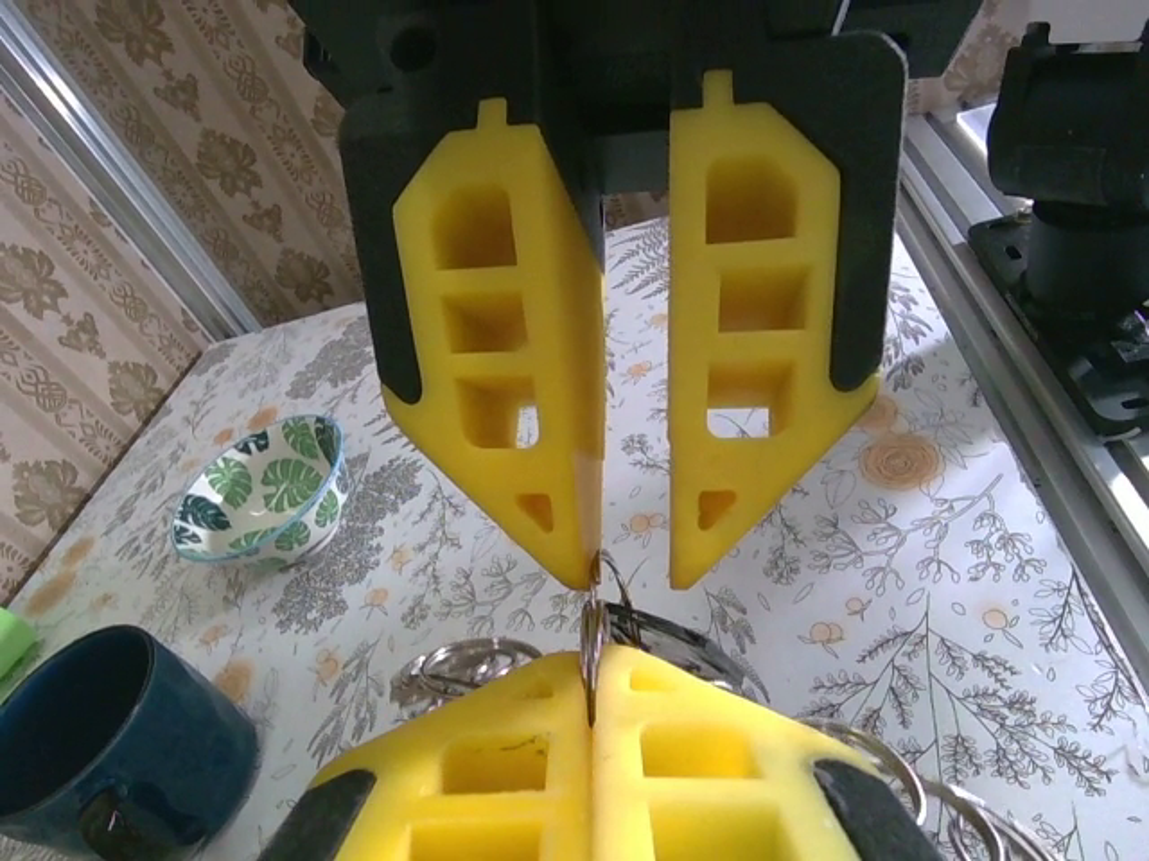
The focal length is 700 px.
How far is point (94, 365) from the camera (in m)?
0.668
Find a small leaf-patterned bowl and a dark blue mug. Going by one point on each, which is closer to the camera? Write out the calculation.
Small leaf-patterned bowl: at (261, 506), depth ≈ 49.1 cm
Dark blue mug: at (130, 757), depth ≈ 28.7 cm
Comparison: 28.7 < 49.1
Closer to the camera: dark blue mug
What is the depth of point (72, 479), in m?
0.625
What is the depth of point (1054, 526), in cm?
30.8
